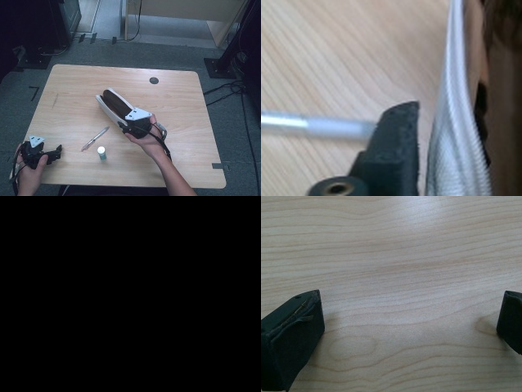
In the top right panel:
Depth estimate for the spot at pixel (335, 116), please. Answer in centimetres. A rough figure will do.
22 centimetres
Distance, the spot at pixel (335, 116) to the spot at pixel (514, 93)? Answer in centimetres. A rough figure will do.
11 centimetres
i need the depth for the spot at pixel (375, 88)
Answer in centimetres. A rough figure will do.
23 centimetres
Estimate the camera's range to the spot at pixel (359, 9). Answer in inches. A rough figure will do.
11 inches
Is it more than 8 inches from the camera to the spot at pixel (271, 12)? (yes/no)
Yes
